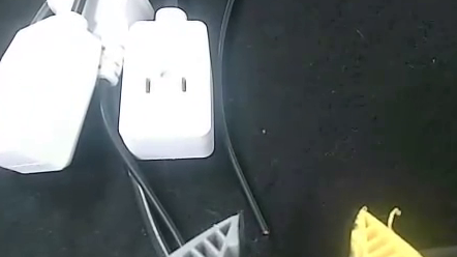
> Need the white outlet socket's length.
Roughly 6cm at its longest.
> How wide does the white outlet socket measure?
Close to 3cm.
> From where this photo was taken, how far away is the pronged white plug?
15cm or so.
